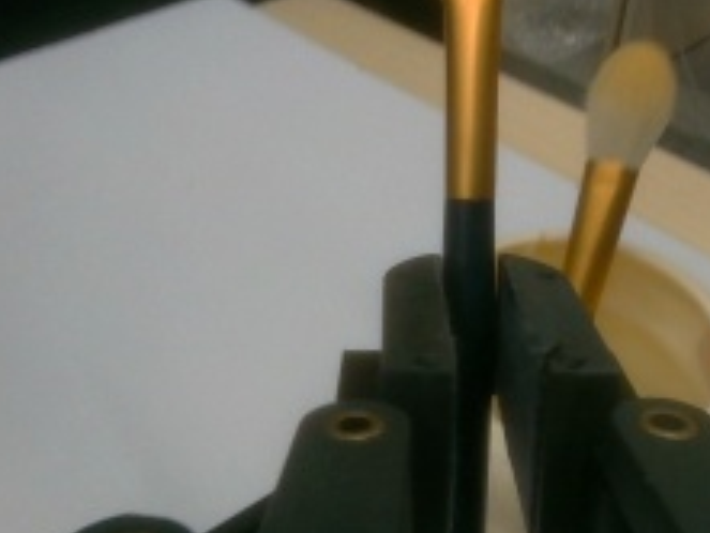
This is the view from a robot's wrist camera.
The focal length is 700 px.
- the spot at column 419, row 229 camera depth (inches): 15
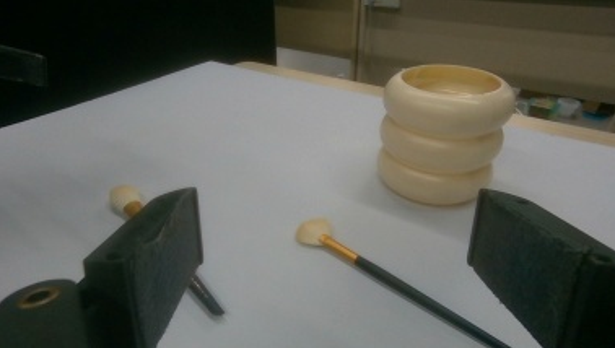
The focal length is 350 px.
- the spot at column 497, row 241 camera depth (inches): 3
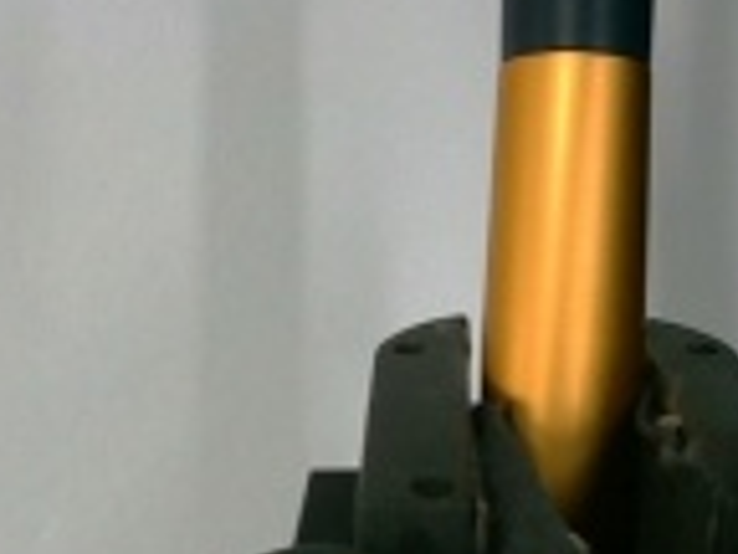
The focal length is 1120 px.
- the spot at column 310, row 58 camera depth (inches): 7
